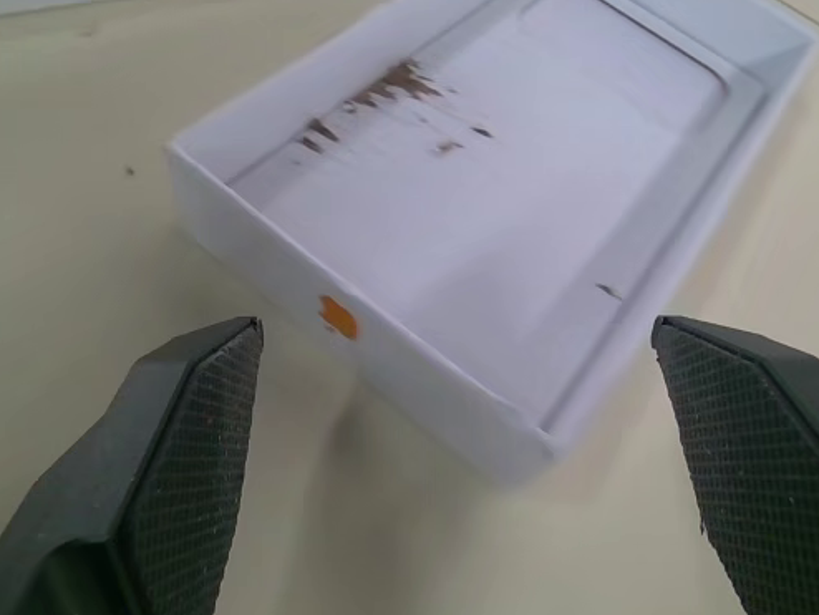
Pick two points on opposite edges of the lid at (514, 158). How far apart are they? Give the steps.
Real size ≈ 10.7 cm
Edges: (333, 38), (685, 272)
Size in the image = sqrt((685 - 333)^2 + (272 - 38)^2) = 423 px
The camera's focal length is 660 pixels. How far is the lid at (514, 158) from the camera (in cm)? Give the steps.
Distance = focal length * real size / size in the image = 660 * 10.7 / 423 = 16.7 cm
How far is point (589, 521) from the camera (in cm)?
13.1
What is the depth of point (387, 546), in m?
0.121
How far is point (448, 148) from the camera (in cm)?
18.1
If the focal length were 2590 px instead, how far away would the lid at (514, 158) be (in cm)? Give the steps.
Distance = focal length * real size / size in the image = 2590 * 10.7 / 423 = 65.5 cm
